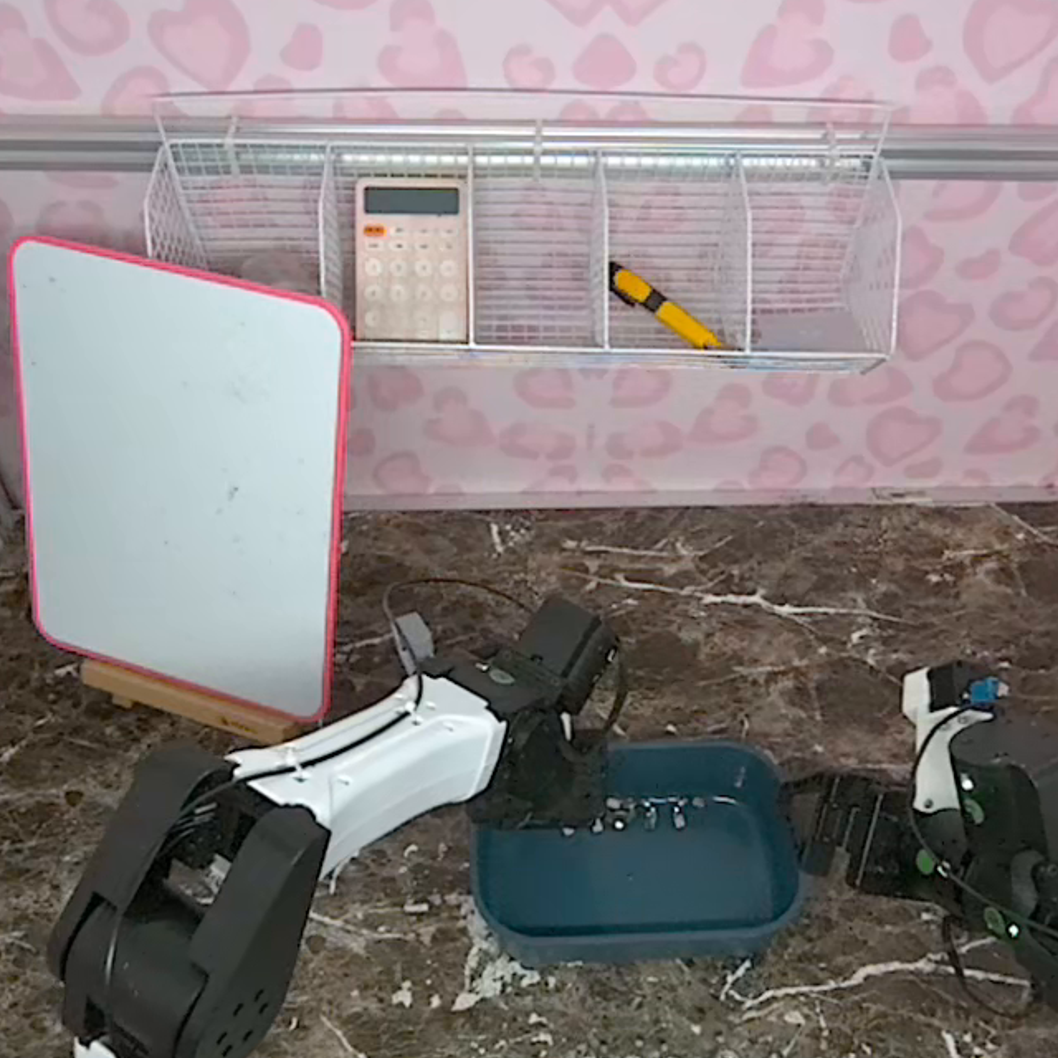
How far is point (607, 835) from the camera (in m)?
0.993
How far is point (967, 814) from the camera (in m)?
0.651
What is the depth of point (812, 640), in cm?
112.4
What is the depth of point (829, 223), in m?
1.035
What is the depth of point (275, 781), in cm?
56.8
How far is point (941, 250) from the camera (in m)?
1.063
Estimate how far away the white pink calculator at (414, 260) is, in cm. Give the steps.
Endpoints: (414, 176), (414, 343)
Physical size ≈ 12.8 cm
Size in the image = 343 − 176 = 167 px
Focal length ≈ 1240 px
Distance from the camera = focal length × physical size ÷ size in the image = 1240 × 12.8 ÷ 167 = 95.0 cm
